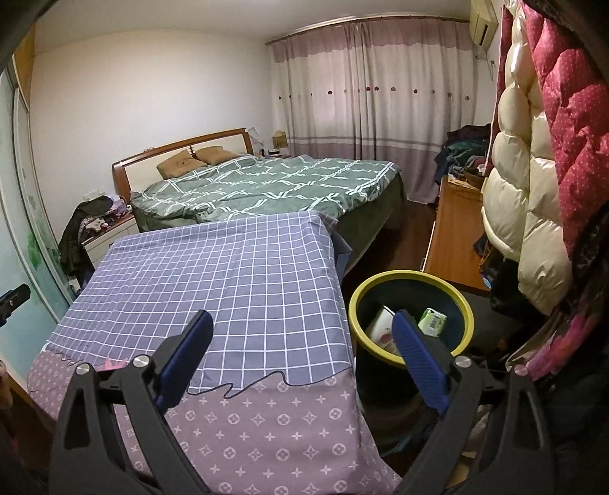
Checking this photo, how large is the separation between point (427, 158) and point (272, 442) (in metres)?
3.01

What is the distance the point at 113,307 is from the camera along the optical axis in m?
0.35

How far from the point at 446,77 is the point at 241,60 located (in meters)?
2.81

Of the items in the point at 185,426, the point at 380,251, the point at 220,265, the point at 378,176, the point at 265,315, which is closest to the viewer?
the point at 185,426

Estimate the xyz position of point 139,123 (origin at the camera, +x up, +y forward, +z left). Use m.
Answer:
(1.375, 1.802, 1.763)

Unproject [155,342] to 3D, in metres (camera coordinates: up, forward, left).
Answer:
(-0.139, 0.282, 0.220)

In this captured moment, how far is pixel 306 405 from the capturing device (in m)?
0.21

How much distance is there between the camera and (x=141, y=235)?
59.3 centimetres

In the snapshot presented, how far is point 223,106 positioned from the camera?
8.586 feet

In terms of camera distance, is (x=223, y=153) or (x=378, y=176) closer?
(x=378, y=176)

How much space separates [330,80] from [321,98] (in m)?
0.30

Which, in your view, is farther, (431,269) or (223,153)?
(223,153)

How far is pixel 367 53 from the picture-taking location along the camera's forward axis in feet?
6.96

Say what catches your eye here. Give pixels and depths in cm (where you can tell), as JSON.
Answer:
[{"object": "green packet", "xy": [432, 322], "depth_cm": 37.9}, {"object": "starfish", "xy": [111, 364]}, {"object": "bin", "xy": [466, 305], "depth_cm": 34.9}]

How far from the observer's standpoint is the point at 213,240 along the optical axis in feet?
1.82

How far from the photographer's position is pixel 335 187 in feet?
4.58

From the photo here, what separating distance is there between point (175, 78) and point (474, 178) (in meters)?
3.24

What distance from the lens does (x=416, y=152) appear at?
2449 millimetres
